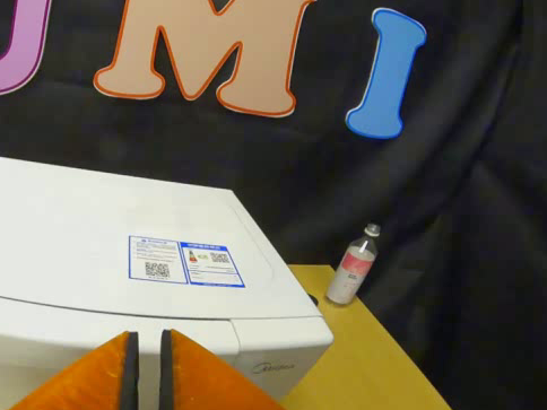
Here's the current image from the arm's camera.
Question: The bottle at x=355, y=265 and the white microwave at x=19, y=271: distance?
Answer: 532 mm

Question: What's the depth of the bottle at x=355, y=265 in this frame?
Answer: 613 mm

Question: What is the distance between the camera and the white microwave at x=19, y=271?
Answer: 176 mm

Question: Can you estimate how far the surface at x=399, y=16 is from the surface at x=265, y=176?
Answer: 464 mm

